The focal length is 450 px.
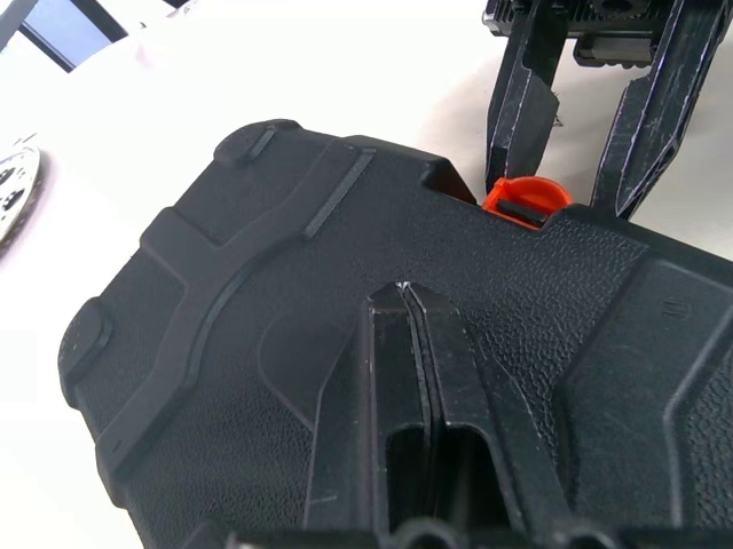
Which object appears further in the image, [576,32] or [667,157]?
[576,32]

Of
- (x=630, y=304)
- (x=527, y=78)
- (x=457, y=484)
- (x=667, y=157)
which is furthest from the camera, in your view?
(x=527, y=78)

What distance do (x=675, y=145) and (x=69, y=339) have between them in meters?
0.205

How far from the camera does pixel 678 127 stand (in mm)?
112

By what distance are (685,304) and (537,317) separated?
0.092 ft

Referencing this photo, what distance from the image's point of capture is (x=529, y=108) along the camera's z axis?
14.3cm

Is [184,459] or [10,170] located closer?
[184,459]

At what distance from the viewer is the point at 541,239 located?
0.106 meters

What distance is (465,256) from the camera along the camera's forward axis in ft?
0.369

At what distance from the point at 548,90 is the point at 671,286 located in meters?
0.083

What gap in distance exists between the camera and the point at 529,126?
0.476 ft

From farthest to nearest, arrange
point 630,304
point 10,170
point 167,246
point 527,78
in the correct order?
point 10,170, point 167,246, point 527,78, point 630,304

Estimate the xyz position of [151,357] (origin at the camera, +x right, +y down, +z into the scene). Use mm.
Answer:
(-70, 27, 146)

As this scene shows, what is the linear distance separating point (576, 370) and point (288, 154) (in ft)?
0.395

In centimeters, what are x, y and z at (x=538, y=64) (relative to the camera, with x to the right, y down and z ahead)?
(5.5, -6.8, 14.2)

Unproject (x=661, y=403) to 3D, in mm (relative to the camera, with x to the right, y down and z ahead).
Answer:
(54, 23, 82)

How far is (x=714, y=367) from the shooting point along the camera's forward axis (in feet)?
0.268

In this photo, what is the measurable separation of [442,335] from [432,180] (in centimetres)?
6.9

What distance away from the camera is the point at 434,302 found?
0.088m

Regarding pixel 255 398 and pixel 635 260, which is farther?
pixel 255 398

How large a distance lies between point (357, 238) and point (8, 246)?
0.373m

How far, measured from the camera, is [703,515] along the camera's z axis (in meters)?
0.073

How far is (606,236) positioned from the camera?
0.331 feet
